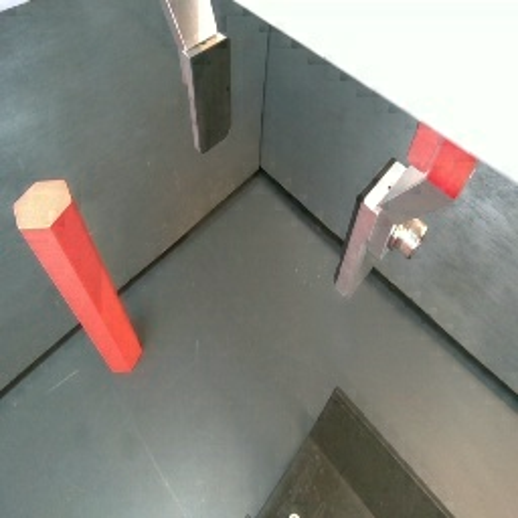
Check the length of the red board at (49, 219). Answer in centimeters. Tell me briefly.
Best guess, 15.0 cm.
